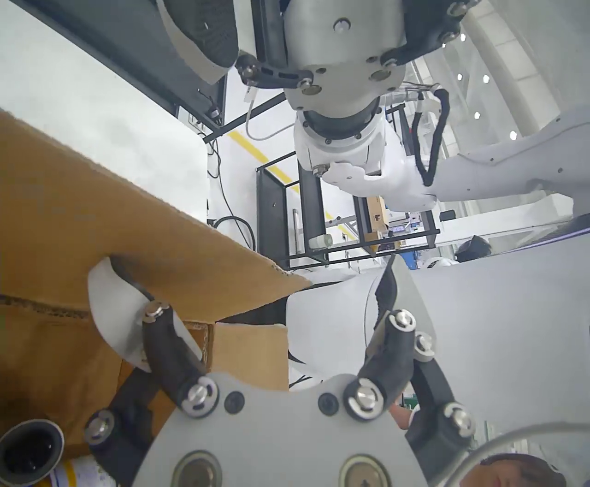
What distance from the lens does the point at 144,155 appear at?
1.206 ft

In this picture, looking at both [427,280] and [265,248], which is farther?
[265,248]

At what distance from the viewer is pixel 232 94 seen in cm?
171.1

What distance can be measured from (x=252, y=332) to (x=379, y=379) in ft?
0.730

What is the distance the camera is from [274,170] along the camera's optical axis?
197.5 cm

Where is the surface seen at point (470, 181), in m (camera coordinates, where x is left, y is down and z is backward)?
(-0.328, -0.114, -0.368)

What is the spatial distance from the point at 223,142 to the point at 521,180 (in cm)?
155.2

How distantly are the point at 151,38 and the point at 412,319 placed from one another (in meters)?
1.010

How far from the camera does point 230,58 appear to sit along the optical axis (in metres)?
0.086

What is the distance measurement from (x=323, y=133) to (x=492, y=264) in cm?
29.0

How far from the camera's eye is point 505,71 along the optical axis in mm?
2882

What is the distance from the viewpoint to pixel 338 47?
0.103 m

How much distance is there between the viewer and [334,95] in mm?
133

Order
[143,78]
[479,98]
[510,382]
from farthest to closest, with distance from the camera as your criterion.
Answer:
[479,98] > [143,78] > [510,382]

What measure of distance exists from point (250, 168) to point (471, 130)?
13.684ft

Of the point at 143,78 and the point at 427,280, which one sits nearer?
the point at 427,280

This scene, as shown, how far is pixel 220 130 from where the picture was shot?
2.769 feet

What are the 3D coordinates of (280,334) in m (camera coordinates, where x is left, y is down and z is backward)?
(0.002, 0.118, -0.300)

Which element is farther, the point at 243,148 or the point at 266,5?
the point at 243,148

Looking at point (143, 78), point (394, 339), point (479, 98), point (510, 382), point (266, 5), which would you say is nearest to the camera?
point (394, 339)

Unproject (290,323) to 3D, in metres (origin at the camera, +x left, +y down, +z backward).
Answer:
(-0.018, 0.172, -0.494)

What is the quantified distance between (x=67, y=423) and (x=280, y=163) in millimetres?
2118

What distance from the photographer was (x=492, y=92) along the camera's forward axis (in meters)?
3.166
